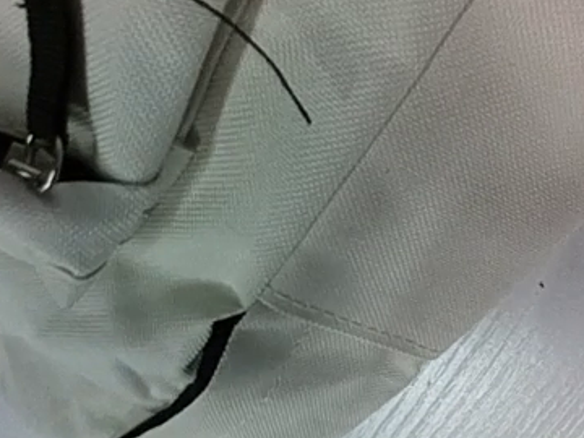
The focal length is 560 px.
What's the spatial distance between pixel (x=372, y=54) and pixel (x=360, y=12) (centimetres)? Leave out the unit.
0.9
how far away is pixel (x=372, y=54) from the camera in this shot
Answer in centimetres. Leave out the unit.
11.1
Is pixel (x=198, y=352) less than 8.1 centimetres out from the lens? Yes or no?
no
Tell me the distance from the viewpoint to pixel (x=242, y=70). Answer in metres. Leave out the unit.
0.114
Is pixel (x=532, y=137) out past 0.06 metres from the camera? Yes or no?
yes
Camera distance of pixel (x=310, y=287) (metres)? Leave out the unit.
0.143
